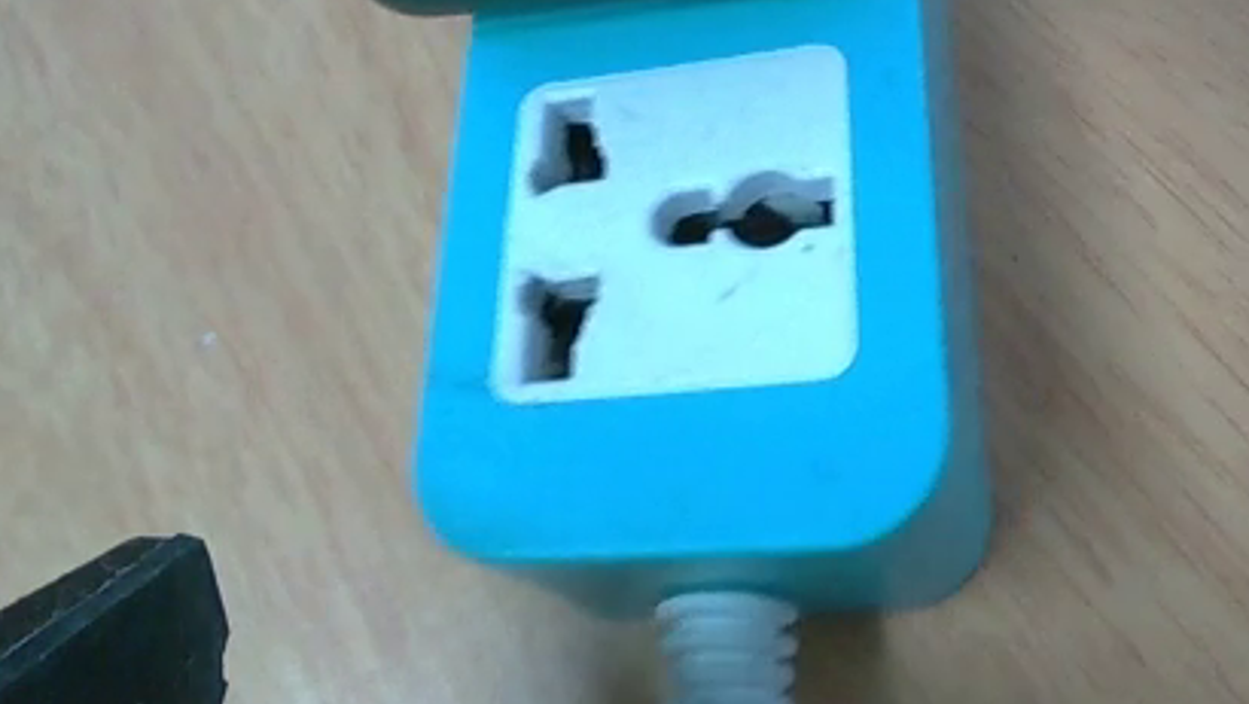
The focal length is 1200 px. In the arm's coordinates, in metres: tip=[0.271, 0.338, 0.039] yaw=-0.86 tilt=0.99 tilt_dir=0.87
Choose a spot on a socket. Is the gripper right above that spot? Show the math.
Socket: pixel (680, 193)
Spot straight below the gripper: (793, 630)
Error right in the picture ≈ -0.008 m
Error up in the picture ≈ 0.037 m
Picture right, in the arm's axes = (cos(yaw), sin(yaw)) = (cos(-0.86), sin(-0.86)) = (0.652, -0.758)
Picture up, in the arm's axes = (-sin(yaw), cos(yaw)) = (0.758, 0.652)
Move = error right · picture right + error up · picture up = -0.008 · (0.652, -0.758) + 0.037 · (0.758, 0.652) = (0.023, 0.030) m
New position = tip + move = (0.271, 0.338) + (0.023, 0.030) = (0.294, 0.368) m
Length of the move = √(0.023² + 0.030²) = 0.038 m
Lined up (within 0.02 m)? 0.038 ≥ 0.02, so no
